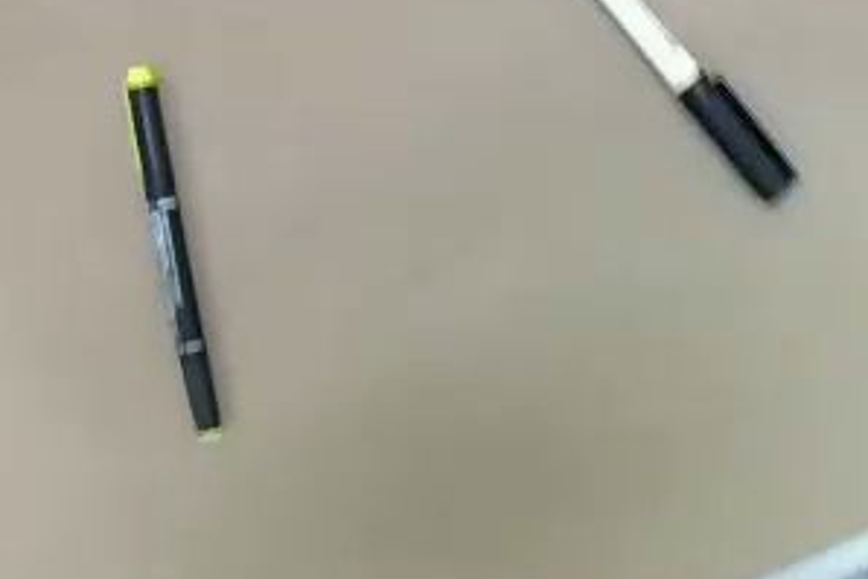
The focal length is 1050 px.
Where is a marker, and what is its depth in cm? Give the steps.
Position in the image: (141, 85)
Endpoints: (136, 67), (207, 439)
Apparent span = √((207 − 136)² + (439 − 67)²) = 379 px
Real span ≈ 13.7 cm
Distance from the camera = focal length × real span / apparent span = 1050 × 13.7 / 379 = 38.0 cm
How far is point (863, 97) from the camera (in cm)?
34.7
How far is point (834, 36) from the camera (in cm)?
34.2
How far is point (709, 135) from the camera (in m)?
0.348
